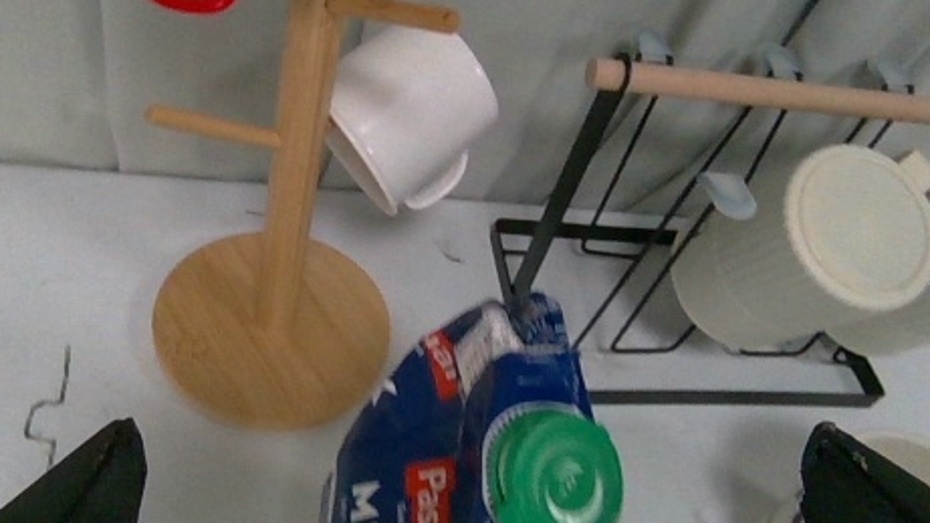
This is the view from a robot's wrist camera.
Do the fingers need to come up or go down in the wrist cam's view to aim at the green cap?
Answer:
Down
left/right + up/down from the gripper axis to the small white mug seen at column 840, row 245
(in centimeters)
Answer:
Right by 18 cm and down by 9 cm
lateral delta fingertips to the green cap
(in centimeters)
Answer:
Right by 3 cm
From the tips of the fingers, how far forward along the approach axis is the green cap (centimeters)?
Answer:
5 cm
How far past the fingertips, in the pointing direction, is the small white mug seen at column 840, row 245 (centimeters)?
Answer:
22 cm
